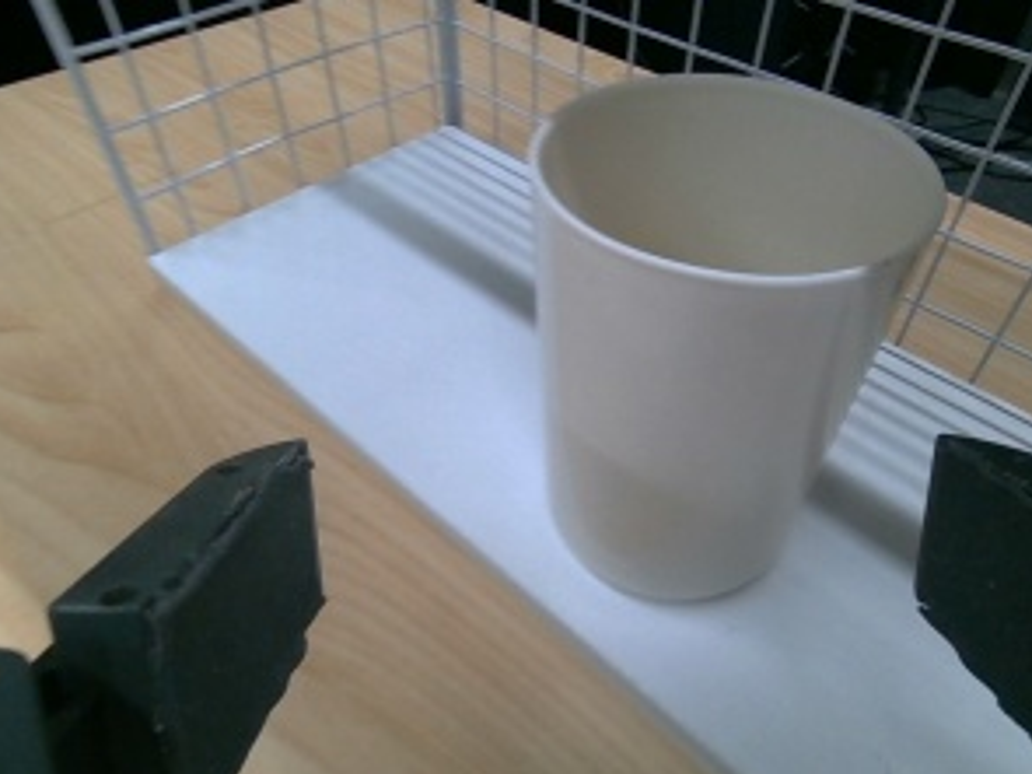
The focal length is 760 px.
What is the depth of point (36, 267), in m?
0.307
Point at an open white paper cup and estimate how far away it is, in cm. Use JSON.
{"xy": [715, 351], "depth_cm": 12.4}
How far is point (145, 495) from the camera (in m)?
0.231
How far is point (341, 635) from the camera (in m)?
0.201
